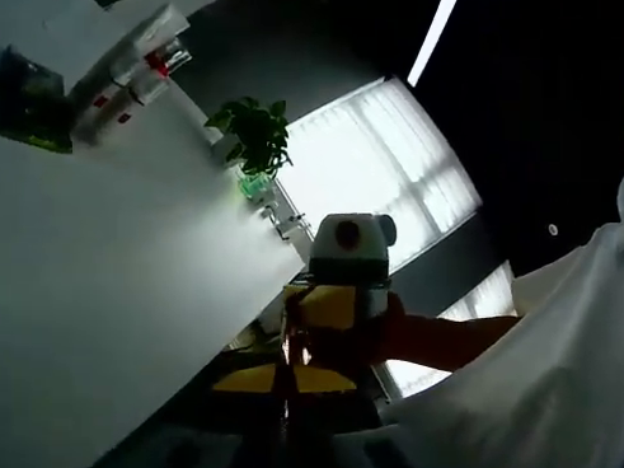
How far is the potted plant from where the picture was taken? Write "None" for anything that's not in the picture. 104 centimetres
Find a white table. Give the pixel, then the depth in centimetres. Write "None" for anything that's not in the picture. (60, 281), 12 centimetres
